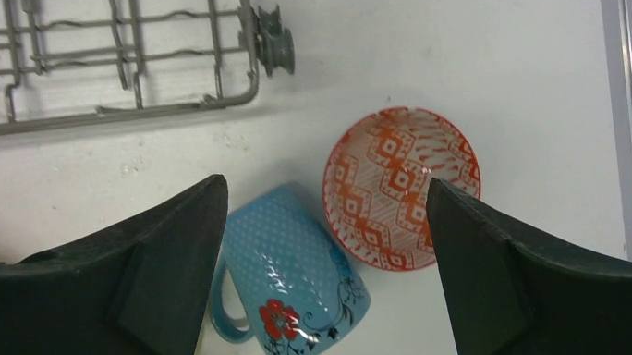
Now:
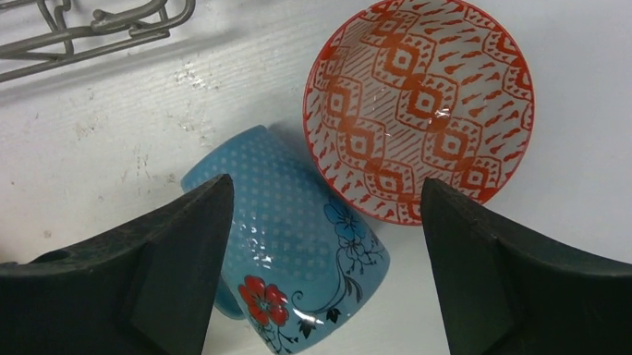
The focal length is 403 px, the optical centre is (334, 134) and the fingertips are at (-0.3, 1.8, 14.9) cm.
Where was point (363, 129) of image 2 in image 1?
[355, 195]
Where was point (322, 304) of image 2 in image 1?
[325, 324]
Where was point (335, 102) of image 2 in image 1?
[339, 173]
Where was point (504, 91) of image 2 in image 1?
[460, 179]
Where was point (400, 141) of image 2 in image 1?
[381, 207]
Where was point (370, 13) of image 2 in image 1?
[377, 115]
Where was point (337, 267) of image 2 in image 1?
[338, 297]
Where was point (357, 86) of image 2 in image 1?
[355, 162]
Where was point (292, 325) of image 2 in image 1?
[300, 340]
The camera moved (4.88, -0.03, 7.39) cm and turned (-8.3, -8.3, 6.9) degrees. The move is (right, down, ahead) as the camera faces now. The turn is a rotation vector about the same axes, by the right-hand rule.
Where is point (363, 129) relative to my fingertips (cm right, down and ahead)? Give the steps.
Match in image 1: (355, 195)
Lens distortion: small
Corrected for the turn = (355, 195) rotated by (8.3, 8.3, -6.9) degrees = (418, 130)
Parallax in x = 418 - 363 = 55 px
Pixels from centre = 418 - 334 = 84 px
Depth = (focal length * move right - pixels from centre * move ahead) / parallax = (403 * 4.88 - 84 * 7.39) / 55 = (1966.64 - 620.76) / 55 = 1345.88 / 55 = 24.5 cm
Right of the camera = (x - centre x) * depth / focal length = (363 - 334) * 24.5 / 403 = 1.8 cm
Down from the camera = (y - centre y) * depth / focal length = (129 - 134) * 24.5 / 403 = -0.3 cm
From the fingertips = (right, down, depth) - fingertips = (1.8, -0.3, 24.5) - (-0.3, 1.8, 14.9) = (2.1, -2.1, 9.6) cm
Would closing now pinch that exact spot? no
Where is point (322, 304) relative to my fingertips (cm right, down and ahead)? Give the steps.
Match in image 1: (325, 324)
Lens distortion: small
Corrected for the turn = (325, 324) rotated by (8.3, 8.3, -6.9) degrees = (401, 255)
Parallax in x = 401 - 322 = 79 px
Pixels from centre = 401 - 334 = 67 px
Depth = (focal length * move right - pixels from centre * move ahead) / parallax = (403 * 4.88 - 67 * 7.39) / 79 = (1966.64 - 495.13) / 79 = 1471.51 / 79 = 18.6 cm
Right of the camera = (x - centre x) * depth / focal length = (322 - 334) * 18.6 / 403 = -0.6 cm
Down from the camera = (y - centre y) * depth / focal length = (304 - 134) * 18.6 / 403 = 7.8 cm
From the fingertips = (right, down, depth) - fingertips = (-0.6, 7.8, 18.6) - (-0.3, 1.8, 14.9) = (-0.3, 6.0, 3.7) cm
Would closing now pinch that exact spot? no
